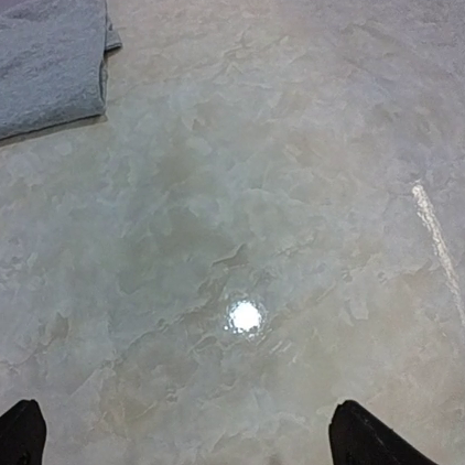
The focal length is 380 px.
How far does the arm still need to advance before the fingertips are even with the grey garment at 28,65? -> The approach depth from the fingertips to the grey garment at 28,65 is about 34.4 centimetres.
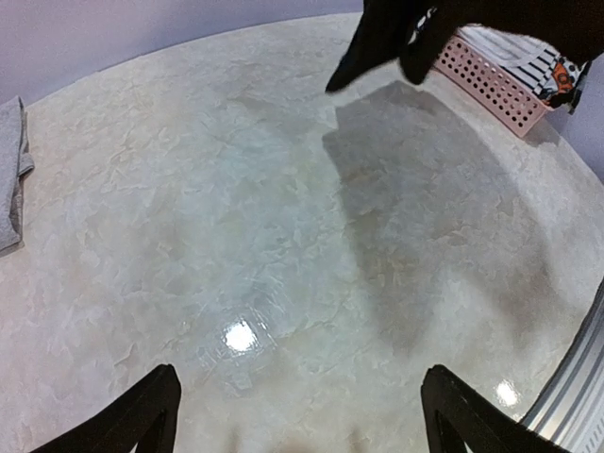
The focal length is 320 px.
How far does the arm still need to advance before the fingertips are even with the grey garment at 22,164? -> The approach depth from the fingertips to the grey garment at 22,164 is about 23.3 centimetres.
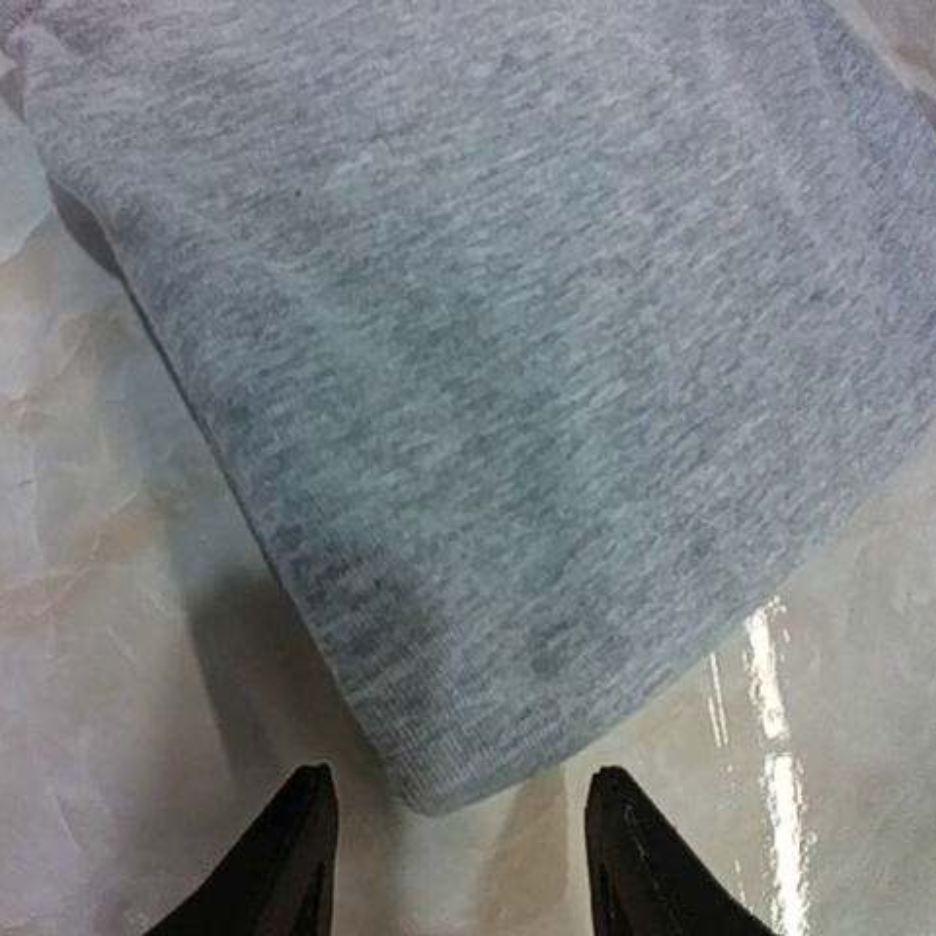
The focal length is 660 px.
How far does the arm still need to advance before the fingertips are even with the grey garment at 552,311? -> The approach depth from the fingertips to the grey garment at 552,311 is about 5.1 centimetres.
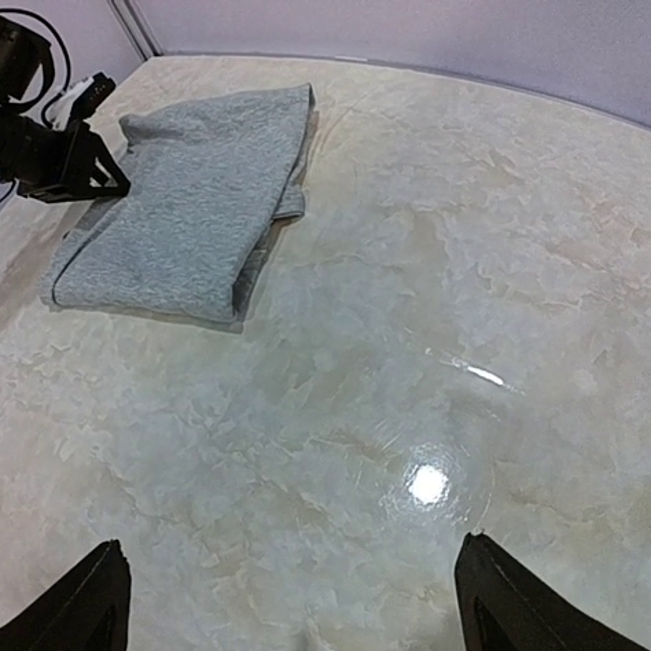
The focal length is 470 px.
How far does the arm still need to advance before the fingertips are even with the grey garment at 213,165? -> The approach depth from the fingertips to the grey garment at 213,165 is about 40.5 centimetres.
